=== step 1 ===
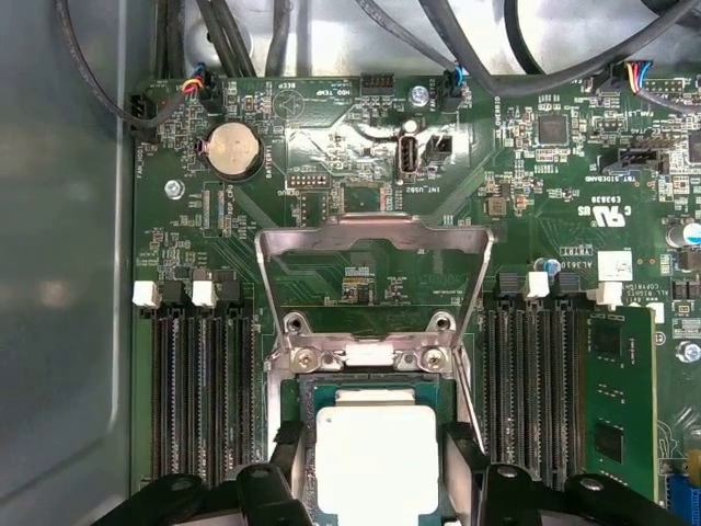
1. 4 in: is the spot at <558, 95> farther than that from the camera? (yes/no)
Yes.
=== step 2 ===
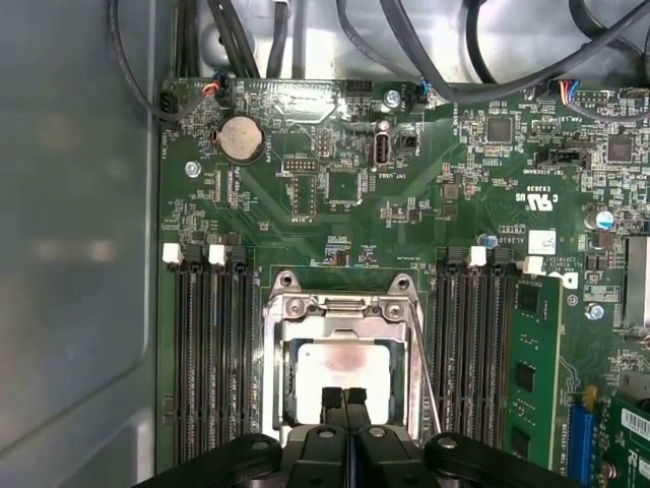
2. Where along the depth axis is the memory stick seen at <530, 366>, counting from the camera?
6.8 in.
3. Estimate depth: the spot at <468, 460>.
3.9 in.
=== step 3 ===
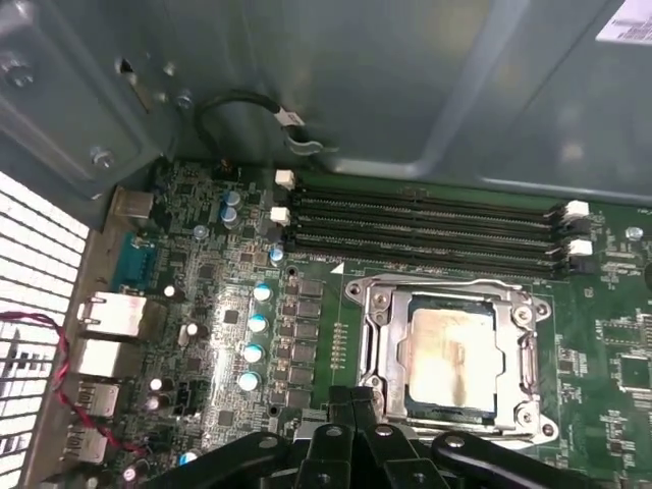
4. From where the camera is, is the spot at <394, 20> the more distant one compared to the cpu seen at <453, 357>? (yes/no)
No.
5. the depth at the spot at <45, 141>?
5.0 in.
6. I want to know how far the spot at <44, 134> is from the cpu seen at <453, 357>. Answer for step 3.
7.1 in.
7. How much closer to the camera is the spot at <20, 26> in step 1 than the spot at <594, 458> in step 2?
2.6 in.
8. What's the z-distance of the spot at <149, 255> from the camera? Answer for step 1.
6.5 in.
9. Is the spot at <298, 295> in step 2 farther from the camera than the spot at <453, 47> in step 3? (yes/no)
Yes.
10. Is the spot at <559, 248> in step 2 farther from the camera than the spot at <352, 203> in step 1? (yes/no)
Yes.
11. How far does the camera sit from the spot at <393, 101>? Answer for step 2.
7.5 in.
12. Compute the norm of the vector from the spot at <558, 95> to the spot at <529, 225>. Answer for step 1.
2.1 in.
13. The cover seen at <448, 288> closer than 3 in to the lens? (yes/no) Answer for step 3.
No.
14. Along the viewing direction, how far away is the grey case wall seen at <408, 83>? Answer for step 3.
6.1 in.
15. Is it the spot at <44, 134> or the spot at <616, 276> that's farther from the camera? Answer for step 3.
The spot at <616, 276>.
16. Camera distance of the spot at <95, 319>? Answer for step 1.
5.8 in.
